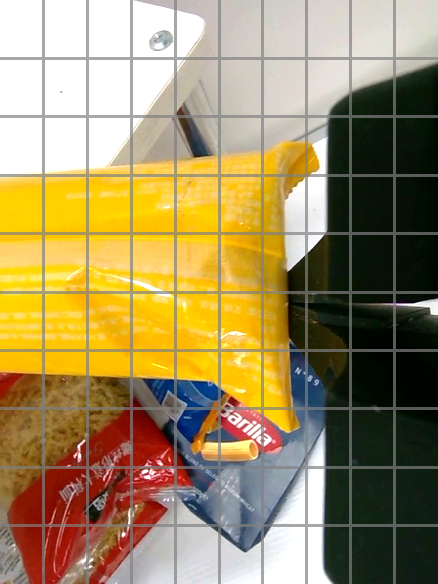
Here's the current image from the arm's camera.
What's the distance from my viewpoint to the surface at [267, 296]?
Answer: 3.7 in
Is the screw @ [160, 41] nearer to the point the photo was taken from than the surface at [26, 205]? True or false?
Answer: false
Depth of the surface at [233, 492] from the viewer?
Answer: 14.3 in
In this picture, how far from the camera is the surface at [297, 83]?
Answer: 18.7 in
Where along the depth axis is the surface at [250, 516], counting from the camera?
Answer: 13.8 in
